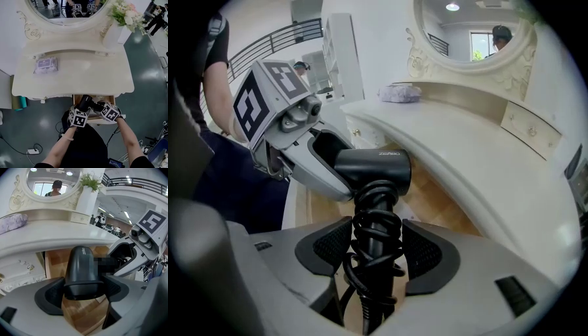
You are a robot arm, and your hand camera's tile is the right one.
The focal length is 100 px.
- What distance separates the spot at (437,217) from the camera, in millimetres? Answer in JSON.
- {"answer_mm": 171}
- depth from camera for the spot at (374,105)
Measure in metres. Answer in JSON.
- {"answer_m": 0.336}
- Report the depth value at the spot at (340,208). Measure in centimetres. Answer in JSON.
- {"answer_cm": 20.8}
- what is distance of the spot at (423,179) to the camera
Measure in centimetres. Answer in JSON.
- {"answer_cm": 24.1}
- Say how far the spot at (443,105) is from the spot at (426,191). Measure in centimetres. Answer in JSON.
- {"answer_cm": 30.4}
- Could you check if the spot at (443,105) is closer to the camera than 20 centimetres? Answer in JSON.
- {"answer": false}
